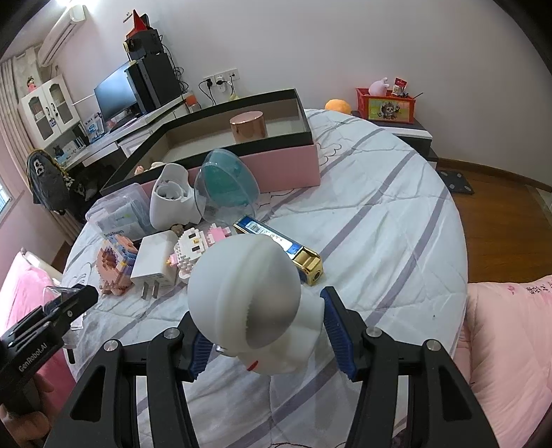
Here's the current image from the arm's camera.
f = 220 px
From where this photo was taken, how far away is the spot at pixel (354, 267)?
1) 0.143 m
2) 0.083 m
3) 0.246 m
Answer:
1
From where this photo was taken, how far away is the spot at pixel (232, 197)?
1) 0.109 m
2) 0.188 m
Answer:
2
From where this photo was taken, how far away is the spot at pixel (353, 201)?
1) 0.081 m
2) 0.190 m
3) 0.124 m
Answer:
2
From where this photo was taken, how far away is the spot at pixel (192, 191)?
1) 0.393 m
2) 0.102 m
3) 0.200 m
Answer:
3
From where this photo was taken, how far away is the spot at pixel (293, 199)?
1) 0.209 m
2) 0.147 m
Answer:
1
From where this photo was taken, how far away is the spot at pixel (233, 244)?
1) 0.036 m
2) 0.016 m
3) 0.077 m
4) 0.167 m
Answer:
3
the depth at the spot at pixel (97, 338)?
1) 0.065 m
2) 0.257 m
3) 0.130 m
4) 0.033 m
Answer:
3
